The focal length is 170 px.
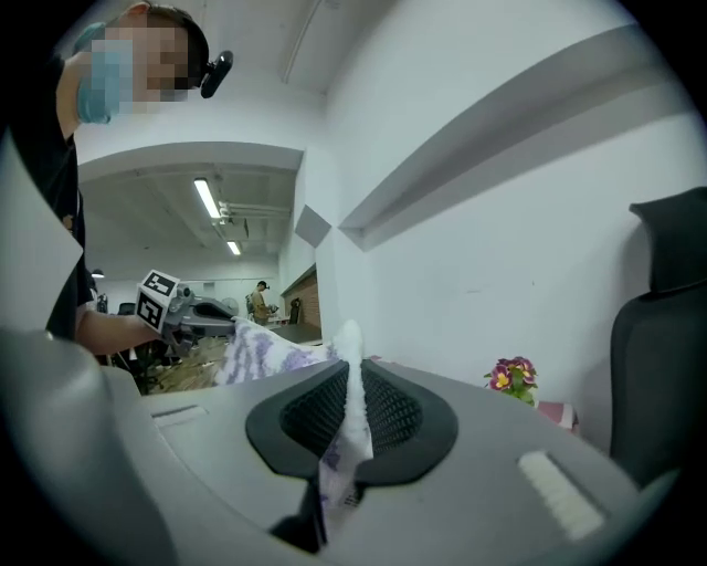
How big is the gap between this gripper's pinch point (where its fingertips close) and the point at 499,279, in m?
0.481

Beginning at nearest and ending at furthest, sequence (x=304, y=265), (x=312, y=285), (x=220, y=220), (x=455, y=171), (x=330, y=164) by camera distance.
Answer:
(x=455, y=171) → (x=330, y=164) → (x=304, y=265) → (x=312, y=285) → (x=220, y=220)

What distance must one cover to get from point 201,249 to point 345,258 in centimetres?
599.1

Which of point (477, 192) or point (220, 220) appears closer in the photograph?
point (477, 192)

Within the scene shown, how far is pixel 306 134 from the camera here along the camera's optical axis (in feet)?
3.365

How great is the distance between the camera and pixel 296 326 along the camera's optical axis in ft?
7.163

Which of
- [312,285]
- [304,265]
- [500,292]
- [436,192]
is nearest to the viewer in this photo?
[500,292]

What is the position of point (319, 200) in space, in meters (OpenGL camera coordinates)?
(-0.209, 0.459, -0.914)

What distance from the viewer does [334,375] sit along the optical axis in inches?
3.47

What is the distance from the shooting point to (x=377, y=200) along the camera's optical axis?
69.3cm

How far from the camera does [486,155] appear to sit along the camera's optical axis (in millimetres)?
352

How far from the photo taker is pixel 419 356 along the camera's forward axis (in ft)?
2.013

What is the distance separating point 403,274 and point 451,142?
0.516m

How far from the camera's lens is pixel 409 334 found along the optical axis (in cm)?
67.1

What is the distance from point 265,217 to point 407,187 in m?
3.348

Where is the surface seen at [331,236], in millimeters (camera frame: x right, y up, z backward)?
(-133, 244, -926)

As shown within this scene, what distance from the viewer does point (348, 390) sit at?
0.321 ft

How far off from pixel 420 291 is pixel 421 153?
485 millimetres

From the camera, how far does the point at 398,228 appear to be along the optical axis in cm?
72.1

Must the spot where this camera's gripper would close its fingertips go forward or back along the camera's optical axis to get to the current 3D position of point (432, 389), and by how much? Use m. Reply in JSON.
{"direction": "back", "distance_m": 0.043}

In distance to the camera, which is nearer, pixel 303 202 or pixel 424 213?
pixel 424 213

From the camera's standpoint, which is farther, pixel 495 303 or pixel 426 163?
pixel 426 163

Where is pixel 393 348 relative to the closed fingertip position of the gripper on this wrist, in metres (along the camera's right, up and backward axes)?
(0.193, -0.285, -0.650)

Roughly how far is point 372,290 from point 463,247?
534mm

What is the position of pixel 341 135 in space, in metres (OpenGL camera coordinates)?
(-0.086, 0.915, -0.867)

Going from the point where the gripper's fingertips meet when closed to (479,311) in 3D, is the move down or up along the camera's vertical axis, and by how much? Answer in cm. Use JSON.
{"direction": "down", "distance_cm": 4.3}

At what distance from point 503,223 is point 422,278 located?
333 millimetres
